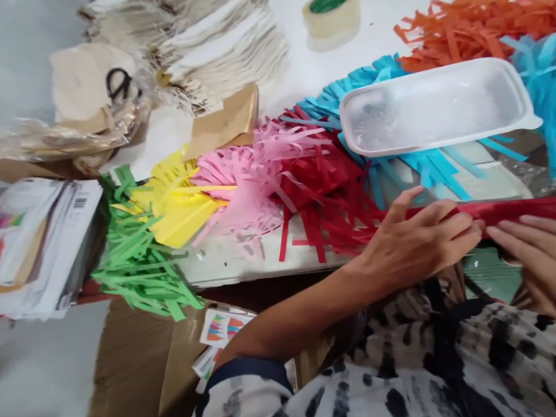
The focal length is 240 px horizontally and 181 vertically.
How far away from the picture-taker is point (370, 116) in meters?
0.317

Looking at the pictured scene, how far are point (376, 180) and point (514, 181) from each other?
6.47 inches

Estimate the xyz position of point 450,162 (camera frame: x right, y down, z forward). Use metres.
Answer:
(0.234, -0.082, 0.298)

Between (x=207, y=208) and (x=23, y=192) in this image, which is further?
(x=23, y=192)

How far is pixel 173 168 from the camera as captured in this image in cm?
52.3

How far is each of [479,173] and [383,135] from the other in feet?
0.458

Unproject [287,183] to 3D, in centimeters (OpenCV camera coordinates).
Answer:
(1.5, -4.6, 33.9)

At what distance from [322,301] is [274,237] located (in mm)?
164

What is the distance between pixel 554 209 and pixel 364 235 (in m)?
0.207

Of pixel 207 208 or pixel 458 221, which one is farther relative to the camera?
pixel 207 208

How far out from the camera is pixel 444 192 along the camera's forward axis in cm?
29.1

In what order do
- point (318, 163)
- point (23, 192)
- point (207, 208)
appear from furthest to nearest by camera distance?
point (23, 192) → point (207, 208) → point (318, 163)

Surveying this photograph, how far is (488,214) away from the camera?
260mm

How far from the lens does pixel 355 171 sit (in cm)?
33.6

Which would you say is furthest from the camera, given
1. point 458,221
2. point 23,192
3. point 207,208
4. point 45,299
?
point 23,192

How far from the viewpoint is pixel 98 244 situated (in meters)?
0.622

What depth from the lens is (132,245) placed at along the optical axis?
1.479 ft

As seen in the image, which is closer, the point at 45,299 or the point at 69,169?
the point at 45,299

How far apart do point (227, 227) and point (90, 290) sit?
16.29 inches

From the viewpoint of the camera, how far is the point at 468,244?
0.724 feet

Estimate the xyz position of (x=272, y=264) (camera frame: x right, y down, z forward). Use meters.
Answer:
(-0.008, 0.118, 0.382)

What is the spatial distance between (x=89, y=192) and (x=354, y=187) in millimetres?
557

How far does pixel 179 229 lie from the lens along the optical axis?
0.424m
